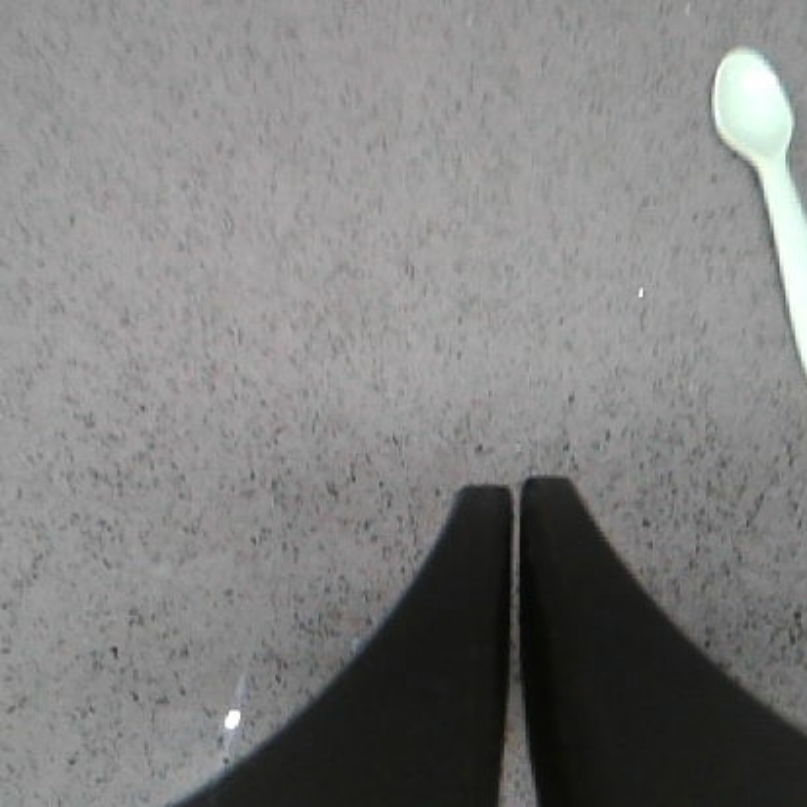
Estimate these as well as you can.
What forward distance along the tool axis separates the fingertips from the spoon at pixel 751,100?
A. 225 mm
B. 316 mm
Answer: B
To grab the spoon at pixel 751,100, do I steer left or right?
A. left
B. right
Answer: B
